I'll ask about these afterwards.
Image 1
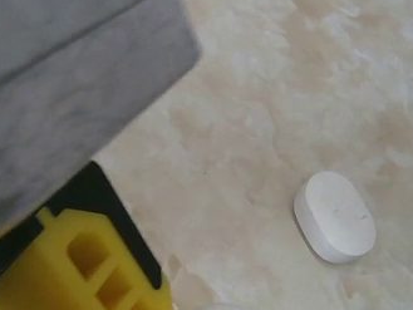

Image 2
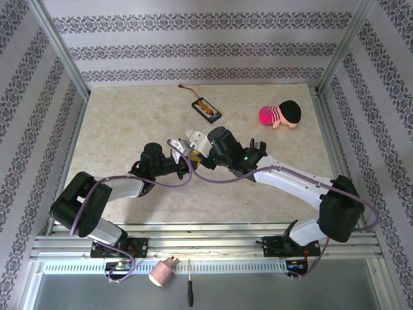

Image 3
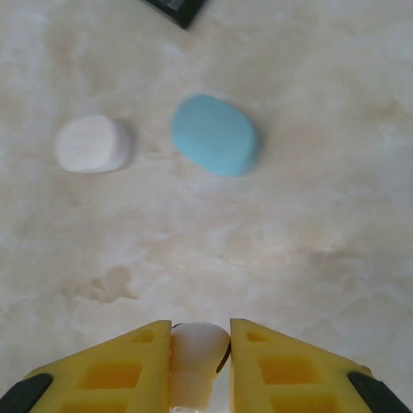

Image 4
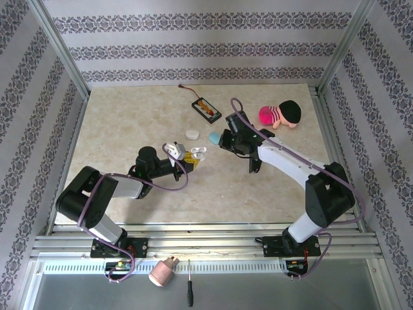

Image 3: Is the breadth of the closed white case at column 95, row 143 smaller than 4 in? yes
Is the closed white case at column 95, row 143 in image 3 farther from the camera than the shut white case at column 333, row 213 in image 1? no
